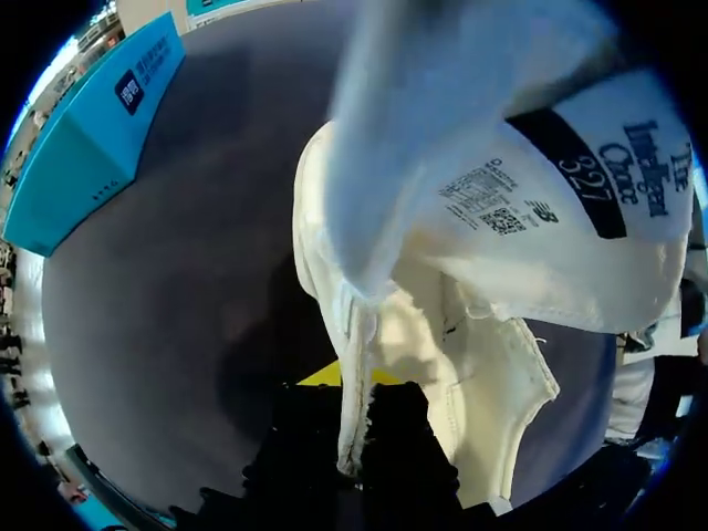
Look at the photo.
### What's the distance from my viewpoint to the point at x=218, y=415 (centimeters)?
Looks like 13.6 centimetres.

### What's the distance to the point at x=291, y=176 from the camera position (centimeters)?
About 18.0 centimetres from the camera.

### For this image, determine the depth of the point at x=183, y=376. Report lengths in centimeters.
13.8 centimetres from the camera.

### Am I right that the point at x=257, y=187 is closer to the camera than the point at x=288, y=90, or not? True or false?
true

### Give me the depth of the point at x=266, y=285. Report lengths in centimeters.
Depth: 16.1 centimetres.

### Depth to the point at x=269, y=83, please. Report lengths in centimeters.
Close to 20.4 centimetres.

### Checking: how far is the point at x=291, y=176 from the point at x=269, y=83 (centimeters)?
Best guess: 16.0 centimetres.

